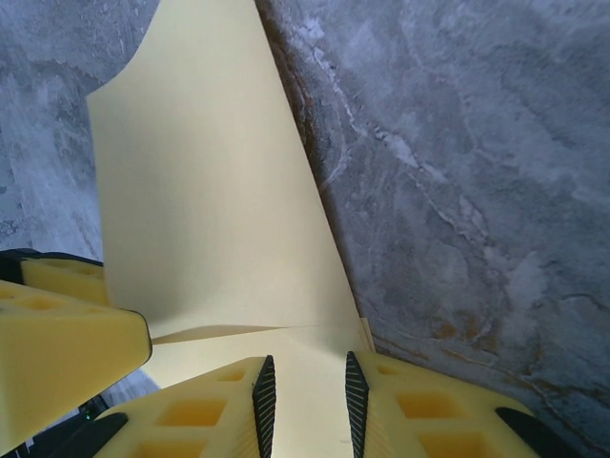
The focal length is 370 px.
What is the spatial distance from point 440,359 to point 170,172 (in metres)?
0.10

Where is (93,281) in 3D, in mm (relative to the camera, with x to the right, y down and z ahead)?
(-80, 20, 139)

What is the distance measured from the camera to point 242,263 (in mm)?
110

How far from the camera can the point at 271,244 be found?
10.1cm

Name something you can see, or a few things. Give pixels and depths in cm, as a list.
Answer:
- sheet [210, 210]: 11.5 cm

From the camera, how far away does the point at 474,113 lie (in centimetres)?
6.1

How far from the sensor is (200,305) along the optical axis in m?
0.13

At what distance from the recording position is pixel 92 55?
18.0 cm

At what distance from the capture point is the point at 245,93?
0.322ft

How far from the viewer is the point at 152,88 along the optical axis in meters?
0.13

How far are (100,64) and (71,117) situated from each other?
78 mm

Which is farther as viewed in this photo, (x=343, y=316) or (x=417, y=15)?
(x=343, y=316)

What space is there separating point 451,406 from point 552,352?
0.02 meters

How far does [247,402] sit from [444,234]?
0.157ft

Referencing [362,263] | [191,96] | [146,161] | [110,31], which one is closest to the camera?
[362,263]

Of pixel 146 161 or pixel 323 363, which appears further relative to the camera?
pixel 146 161

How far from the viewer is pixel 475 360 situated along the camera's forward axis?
0.07 m

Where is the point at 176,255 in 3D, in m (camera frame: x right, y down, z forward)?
(-0.046, 0.009, 0.132)
